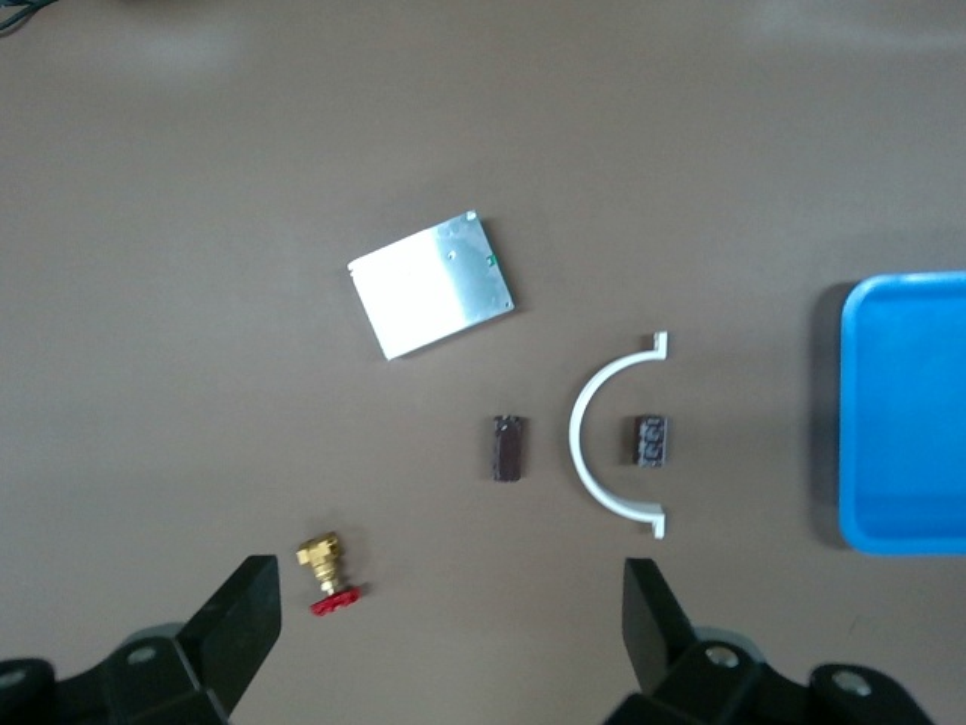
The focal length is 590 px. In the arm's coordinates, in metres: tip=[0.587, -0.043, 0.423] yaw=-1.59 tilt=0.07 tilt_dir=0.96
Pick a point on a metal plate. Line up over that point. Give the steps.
Metal plate: pixel (430, 286)
Spot straight below the gripper: (503, 409)
Offset right in the image ~ -0.063 m
Offset up in the image ~ 0.121 m
Image right, in the arm's axes = (cos(yaw), sin(yaw)) = (cos(-1.59), sin(-1.59)) = (-0.019, -1.000)
Image up, in the arm's axes = (-sin(yaw), cos(yaw)) = (1.000, -0.019)
Move = offset right * image right + offset up * image up = -0.063 * (-0.019, -1.000) + 0.121 * (1.000, -0.019) = (0.122, 0.061) m
Goal = tip + move = (0.587, -0.043) + (0.122, 0.061) = (0.709, 0.018) m
Distance to move = sqrt(0.122**2 + 0.061**2) = 0.136 m
Lined up to begin with (within 0.02 m)? 0.136 >= 0.02, so no
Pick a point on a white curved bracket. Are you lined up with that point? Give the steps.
White curved bracket: pixel (645, 512)
Spot straight below the gripper: (503, 409)
Offset right in the image ~ 0.137 m
Offset up in the image ~ -0.101 m
Image right, in the arm's axes = (cos(yaw), sin(yaw)) = (cos(-1.59), sin(-1.59)) = (-0.019, -1.000)
Image up, in the arm's axes = (-sin(yaw), cos(yaw)) = (1.000, -0.019)
Move = offset right * image right + offset up * image up = 0.137 * (-0.019, -1.000) + (-0.101) * (1.000, -0.019) = (-0.104, -0.135) m
Goal = tip + move = (0.587, -0.043) + (-0.104, -0.135) = (0.483, -0.178) m
Distance to move = sqrt((-0.104)**2 + (-0.135)**2) = 0.170 m
Lined up (within 0.02 m)? 0.170 >= 0.02, so no
